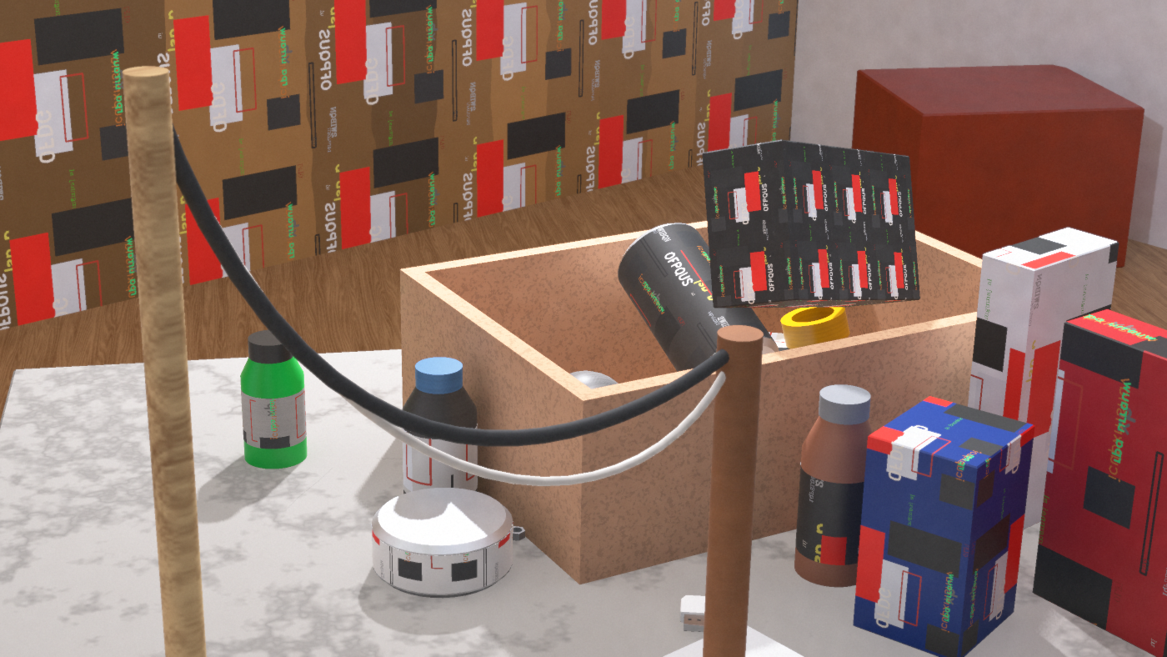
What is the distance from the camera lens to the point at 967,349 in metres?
1.20

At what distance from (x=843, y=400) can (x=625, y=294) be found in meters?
0.31

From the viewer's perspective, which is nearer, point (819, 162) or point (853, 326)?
point (819, 162)

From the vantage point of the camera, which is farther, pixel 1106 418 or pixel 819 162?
pixel 819 162

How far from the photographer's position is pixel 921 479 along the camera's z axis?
1.00m

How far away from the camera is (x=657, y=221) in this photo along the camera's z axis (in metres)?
4.19

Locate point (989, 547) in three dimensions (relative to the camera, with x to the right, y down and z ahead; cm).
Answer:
(22.6, 12.2, 102.2)

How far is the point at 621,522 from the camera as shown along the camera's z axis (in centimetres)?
110.2

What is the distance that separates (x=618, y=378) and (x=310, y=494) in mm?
276

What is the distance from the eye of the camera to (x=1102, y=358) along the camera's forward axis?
1.02 meters

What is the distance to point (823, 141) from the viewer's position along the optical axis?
476.0cm

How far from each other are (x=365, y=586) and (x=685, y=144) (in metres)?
3.56

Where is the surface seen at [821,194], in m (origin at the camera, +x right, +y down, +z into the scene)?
(0.157, -0.089, 1.213)

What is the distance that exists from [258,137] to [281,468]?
258.6cm

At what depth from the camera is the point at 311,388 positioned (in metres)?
1.38

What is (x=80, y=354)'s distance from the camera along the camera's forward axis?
336.9cm

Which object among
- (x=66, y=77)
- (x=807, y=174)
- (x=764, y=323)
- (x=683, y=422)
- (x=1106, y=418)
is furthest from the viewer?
(x=66, y=77)
